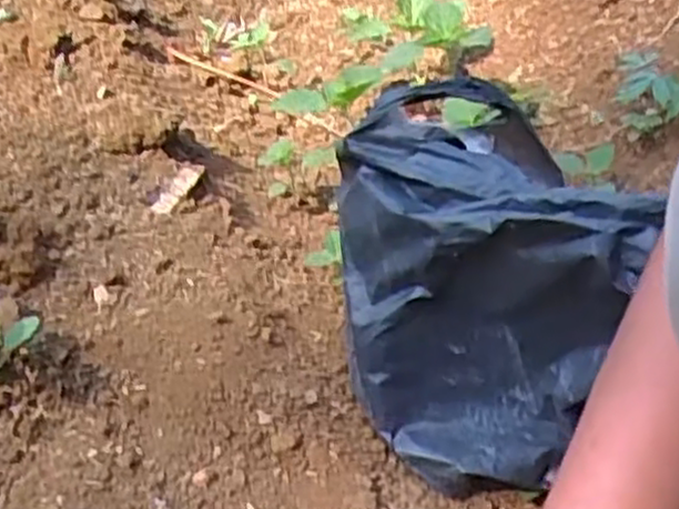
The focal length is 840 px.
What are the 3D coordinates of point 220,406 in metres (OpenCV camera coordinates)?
(-0.074, 0.094, 0.520)

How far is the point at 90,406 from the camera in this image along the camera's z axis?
522mm

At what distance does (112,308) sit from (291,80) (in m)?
0.56

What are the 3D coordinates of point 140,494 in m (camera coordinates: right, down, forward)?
(-0.114, 0.137, 0.478)

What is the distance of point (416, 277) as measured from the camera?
497mm

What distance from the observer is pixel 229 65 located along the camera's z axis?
1.02 meters

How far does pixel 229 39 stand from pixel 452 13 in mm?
434

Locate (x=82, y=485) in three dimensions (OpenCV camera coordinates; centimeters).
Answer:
(-14.6, 13.1, 47.3)

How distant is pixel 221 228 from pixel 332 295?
4.00 inches

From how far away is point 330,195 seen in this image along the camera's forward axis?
828 mm

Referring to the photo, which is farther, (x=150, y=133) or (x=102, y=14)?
(x=102, y=14)

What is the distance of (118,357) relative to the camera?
1.748 ft

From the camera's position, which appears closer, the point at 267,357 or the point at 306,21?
the point at 267,357

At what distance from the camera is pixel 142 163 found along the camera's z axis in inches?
27.47

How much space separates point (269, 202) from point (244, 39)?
46.2cm

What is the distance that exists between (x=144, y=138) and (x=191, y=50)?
1.278 feet

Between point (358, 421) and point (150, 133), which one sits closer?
point (358, 421)

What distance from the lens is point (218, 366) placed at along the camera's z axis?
53.2cm

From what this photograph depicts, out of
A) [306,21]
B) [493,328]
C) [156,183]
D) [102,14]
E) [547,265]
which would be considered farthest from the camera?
[306,21]

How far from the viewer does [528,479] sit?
0.51 m

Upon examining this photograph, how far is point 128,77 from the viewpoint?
2.726 feet

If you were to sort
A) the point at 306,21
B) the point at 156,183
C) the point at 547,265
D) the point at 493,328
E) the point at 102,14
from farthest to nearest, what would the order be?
the point at 306,21, the point at 102,14, the point at 156,183, the point at 493,328, the point at 547,265

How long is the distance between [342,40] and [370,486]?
2.219 feet
